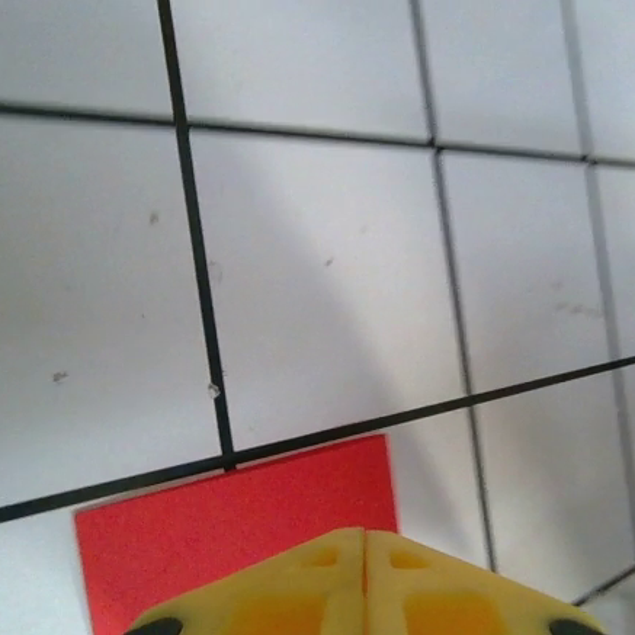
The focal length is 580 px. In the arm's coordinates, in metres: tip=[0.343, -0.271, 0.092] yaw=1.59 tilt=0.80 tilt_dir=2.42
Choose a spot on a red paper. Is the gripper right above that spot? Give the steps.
Red paper: at (154, 547)
Where the gripper would land: (191, 494)
Gap right in the image ≈ -0.009 m
Gap up in the image ≈ -0.014 m
Image right, in the arm's axes = (cos(yaw), sin(yaw)) = (cos(1.59), sin(1.59)) = (-0.019, 1.000)
Image up, in the arm's axes = (-sin(yaw), cos(yaw)) = (-1.000, -0.019)
Move = gap right × image right + gap up × image up = -0.009 × (-0.019, 1.000) + (-0.014) × (-1.000, -0.019) = (0.014, -0.009) m
Target = tip + move = (0.343, -0.271) + (0.014, -0.009) = (0.357, -0.280) m
Distance to move = √(0.014² + (-0.009)²) = 0.017 m
Lined up (within 0.02 m)? 0.017 < 0.02, so yes
